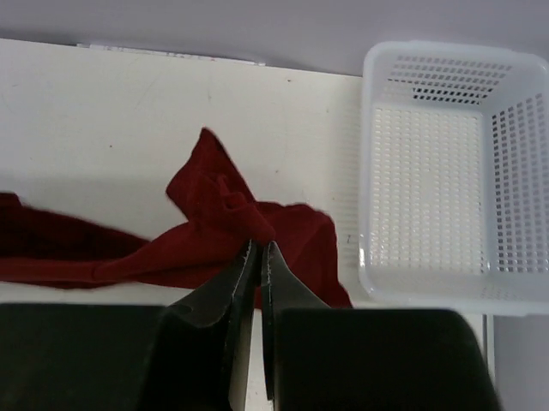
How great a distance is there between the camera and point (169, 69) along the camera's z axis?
1.815 ft

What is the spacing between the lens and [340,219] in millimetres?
514

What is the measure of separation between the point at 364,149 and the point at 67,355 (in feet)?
1.464

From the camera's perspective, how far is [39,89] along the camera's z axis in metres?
0.544

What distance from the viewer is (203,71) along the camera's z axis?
0.553 metres

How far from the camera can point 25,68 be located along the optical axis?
550mm

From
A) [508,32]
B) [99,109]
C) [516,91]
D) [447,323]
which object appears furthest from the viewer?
[99,109]

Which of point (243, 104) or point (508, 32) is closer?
point (508, 32)

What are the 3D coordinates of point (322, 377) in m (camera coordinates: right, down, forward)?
(0.004, 0.014, 0.029)

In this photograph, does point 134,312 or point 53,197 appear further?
point 53,197

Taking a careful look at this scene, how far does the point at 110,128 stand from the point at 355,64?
405 mm

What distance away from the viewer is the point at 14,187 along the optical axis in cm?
51.5

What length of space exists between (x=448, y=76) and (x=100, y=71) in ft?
1.797

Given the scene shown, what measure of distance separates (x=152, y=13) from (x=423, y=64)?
1.280 feet

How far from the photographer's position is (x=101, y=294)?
490 mm

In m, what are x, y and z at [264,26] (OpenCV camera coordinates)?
(-0.014, -0.261, 0.474)

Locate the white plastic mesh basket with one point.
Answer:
(446, 52)

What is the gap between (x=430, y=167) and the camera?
531 millimetres
